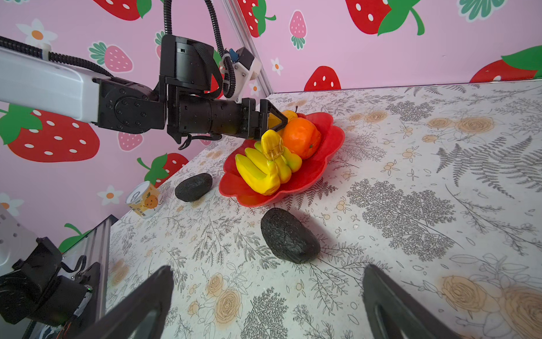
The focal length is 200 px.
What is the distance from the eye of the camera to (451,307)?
0.175 m

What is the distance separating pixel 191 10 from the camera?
0.638m

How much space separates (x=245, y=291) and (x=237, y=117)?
0.771ft

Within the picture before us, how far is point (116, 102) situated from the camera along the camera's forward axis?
0.225 metres

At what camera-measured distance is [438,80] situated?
420 millimetres

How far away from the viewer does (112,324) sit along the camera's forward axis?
0.061 m

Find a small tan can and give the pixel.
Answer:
[145, 204]

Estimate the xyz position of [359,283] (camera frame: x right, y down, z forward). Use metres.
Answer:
(0.096, 0.116, 0.215)

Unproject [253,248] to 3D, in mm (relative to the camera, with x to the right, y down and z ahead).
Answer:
(-28, 116, 309)

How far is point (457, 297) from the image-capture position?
177mm

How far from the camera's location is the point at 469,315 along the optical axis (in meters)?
0.167

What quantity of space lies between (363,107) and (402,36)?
0.154 m

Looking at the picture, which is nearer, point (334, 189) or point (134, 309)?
point (134, 309)

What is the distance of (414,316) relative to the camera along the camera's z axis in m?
0.064

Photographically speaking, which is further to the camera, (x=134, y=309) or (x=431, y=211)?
(x=431, y=211)

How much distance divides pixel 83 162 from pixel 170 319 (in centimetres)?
54.4

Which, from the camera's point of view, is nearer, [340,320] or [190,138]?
[340,320]

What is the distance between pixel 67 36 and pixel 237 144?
0.502m
